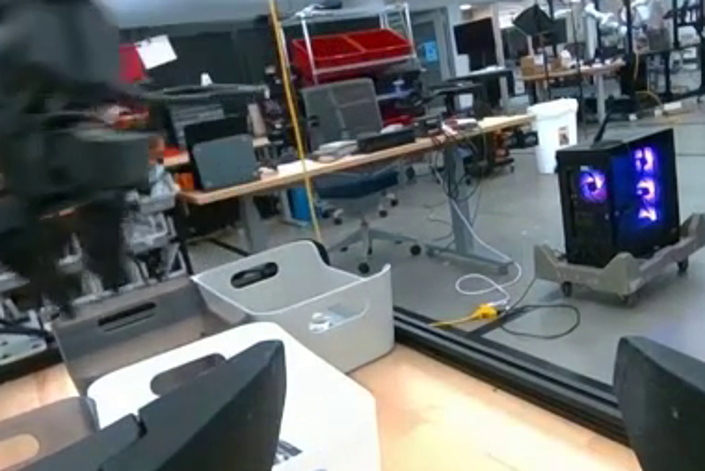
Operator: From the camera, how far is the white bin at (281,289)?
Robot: 0.69 metres
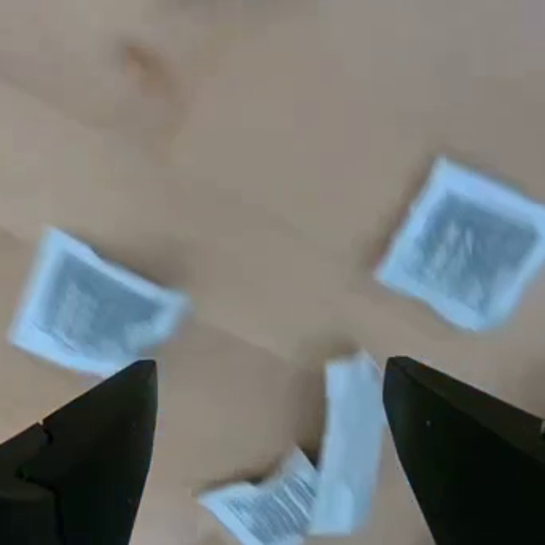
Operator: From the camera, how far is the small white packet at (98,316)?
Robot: 0.19 metres
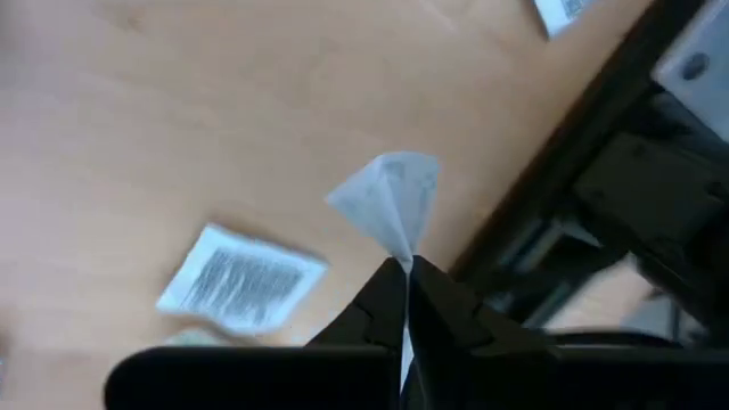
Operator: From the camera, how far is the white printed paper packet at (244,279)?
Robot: 0.17 metres
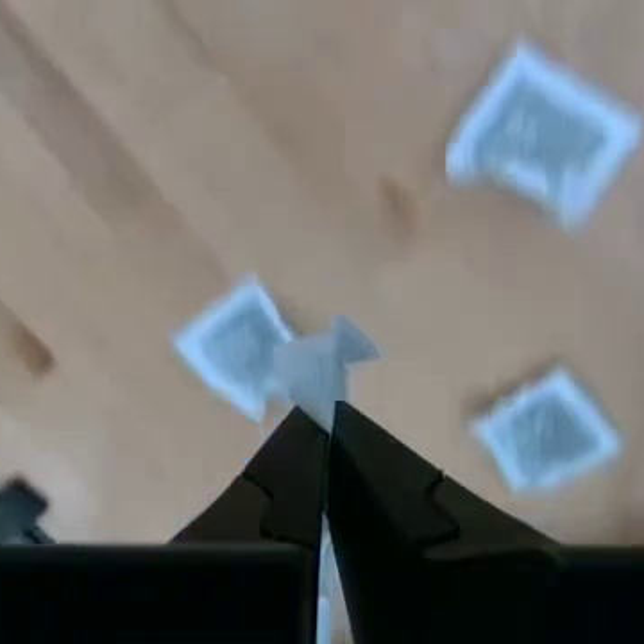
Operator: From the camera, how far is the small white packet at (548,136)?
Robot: 0.21 metres
